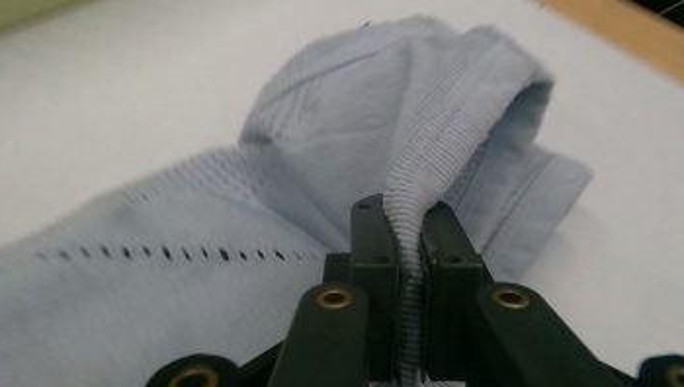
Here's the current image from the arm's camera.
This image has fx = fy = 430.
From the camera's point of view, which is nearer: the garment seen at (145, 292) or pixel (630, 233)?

garment seen at (145, 292)

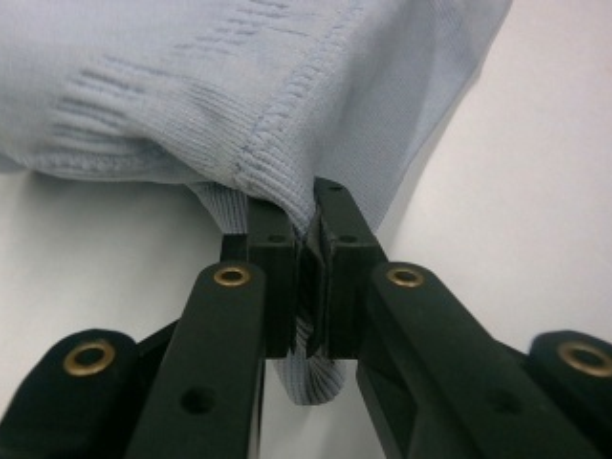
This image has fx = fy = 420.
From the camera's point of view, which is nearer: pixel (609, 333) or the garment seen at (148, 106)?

garment seen at (148, 106)

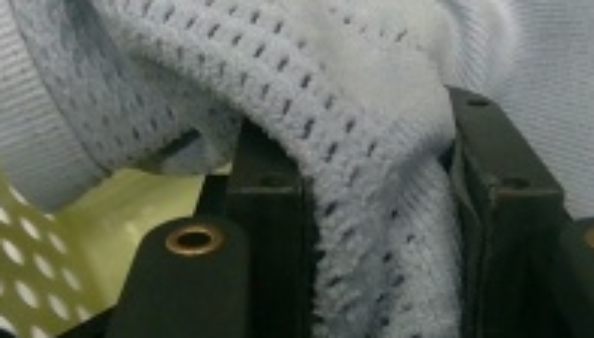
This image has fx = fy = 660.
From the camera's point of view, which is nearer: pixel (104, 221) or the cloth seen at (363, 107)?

cloth seen at (363, 107)

